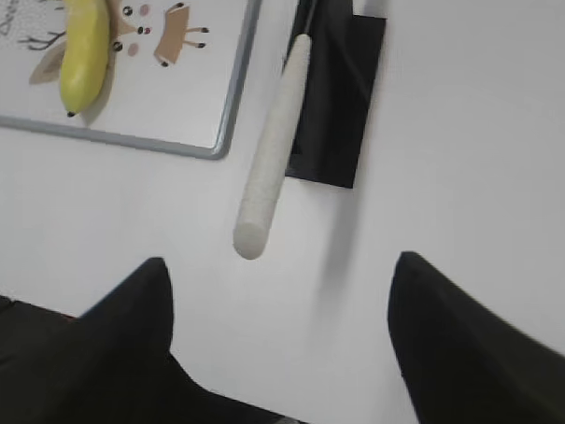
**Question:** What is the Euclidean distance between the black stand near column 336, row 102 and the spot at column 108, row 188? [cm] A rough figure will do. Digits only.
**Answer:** 22

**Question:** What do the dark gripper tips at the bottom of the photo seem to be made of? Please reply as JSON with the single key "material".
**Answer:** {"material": "rubber or plastic"}

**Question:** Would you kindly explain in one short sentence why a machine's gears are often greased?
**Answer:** Grease reduces friction and wear between the gear teeth.

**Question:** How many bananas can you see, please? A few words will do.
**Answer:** Just one banana

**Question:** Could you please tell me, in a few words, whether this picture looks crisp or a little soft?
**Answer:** A little soft

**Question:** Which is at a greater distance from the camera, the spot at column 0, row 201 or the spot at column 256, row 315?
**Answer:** spot at column 0, row 201

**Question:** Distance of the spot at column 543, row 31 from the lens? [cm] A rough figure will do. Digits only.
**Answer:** 38

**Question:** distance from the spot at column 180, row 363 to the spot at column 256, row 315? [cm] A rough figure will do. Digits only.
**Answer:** 7

